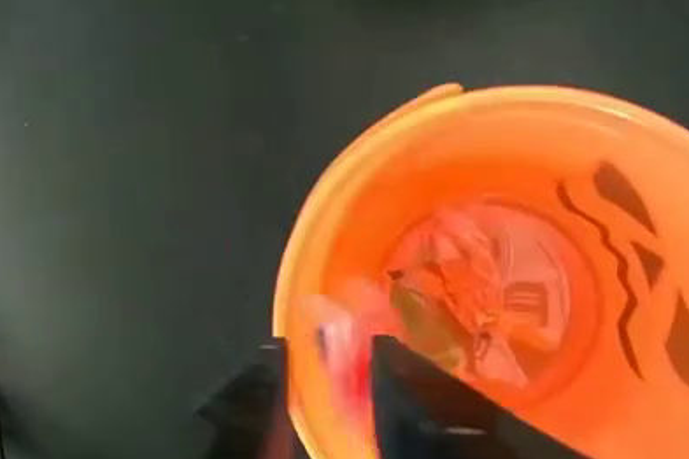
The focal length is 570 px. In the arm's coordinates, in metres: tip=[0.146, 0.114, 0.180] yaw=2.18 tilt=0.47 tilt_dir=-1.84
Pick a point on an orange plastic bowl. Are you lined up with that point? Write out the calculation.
Orange plastic bowl: pixel (668, 389)
Where the gripper would land: (410, 307)
Gap right in the image: about 0.092 m
Gap up in the image: about -0.023 m
Image right, in the arm's axes = (cos(yaw), sin(yaw)) = (cos(2.18), sin(2.18)) = (-0.572, 0.820)
Image up, in the arm's axes = (-sin(yaw), cos(yaw)) = (-0.820, -0.572)
Move = gap right * image right + gap up * image up = 0.092 * (-0.572, 0.820) + (-0.023) * (-0.820, -0.572) = (-0.034, 0.089) m
Target = tip + move = (0.146, 0.114) + (-0.034, 0.089) = (0.112, 0.203) m
Length of the move = sqrt((-0.034)^2 + 0.089^2) = 0.095 m
Lined up (within 0.02 m)? 0.095 >= 0.02, so no
